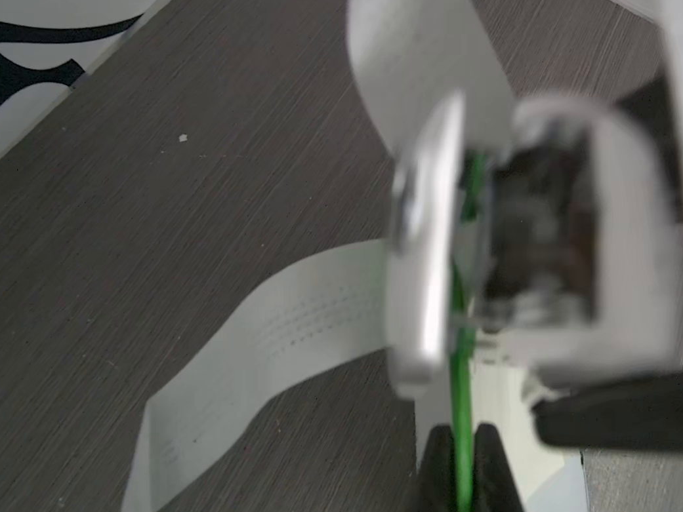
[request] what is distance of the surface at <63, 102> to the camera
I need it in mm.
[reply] 457mm or so.
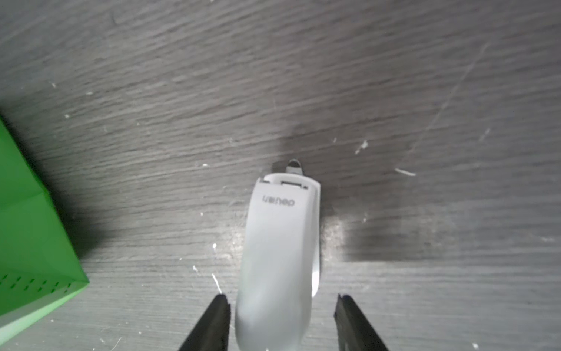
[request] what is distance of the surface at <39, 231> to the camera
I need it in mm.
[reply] 142mm or so.
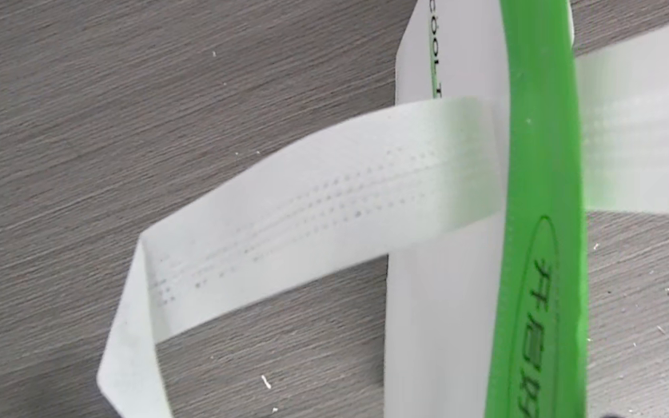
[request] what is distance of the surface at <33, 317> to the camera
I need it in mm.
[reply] 422mm or so.
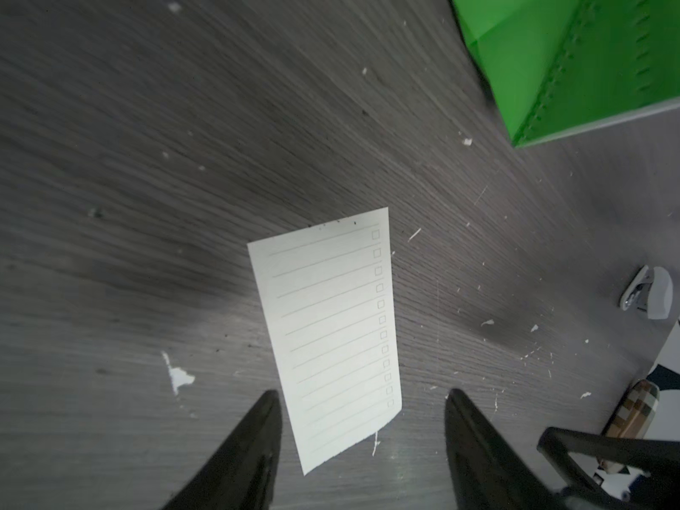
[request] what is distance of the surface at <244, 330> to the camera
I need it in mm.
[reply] 128mm or so.
